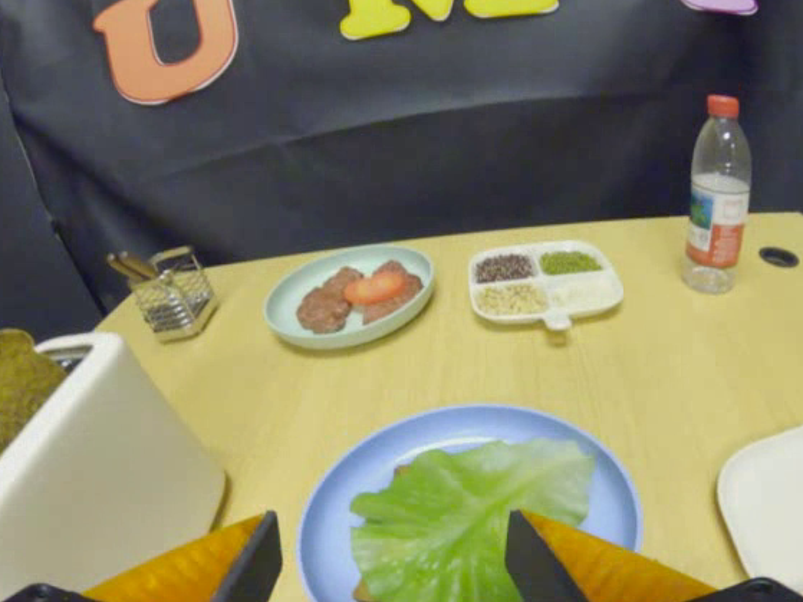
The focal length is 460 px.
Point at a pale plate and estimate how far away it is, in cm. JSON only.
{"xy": [365, 256], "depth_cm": 59.9}
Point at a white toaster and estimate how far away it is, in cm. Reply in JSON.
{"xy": [96, 493], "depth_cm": 18.8}
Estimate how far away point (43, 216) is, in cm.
73.1
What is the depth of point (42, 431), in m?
0.164
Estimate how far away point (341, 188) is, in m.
0.746
